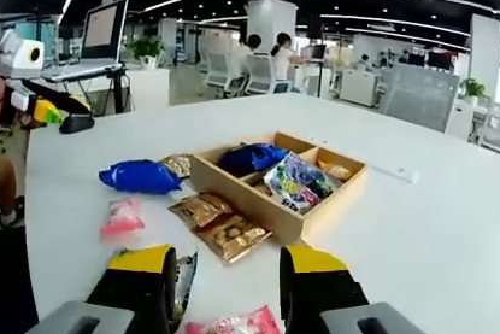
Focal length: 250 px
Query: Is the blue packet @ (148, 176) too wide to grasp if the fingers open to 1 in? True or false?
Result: True
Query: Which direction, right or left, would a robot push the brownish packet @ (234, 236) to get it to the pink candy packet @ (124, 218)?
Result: Left
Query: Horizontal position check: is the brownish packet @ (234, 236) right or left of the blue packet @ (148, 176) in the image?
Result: Right
